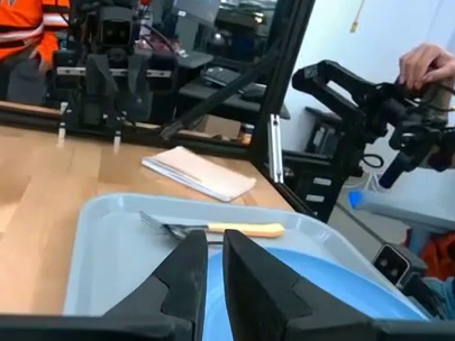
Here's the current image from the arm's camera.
The side of the gripper that the tray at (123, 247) is on is the left.
In the tool frame, the up-or-down offset from the tool line to the tray is 6.5 in down.
The fingertips would come level with the tray after a forward move of 11.2 in.
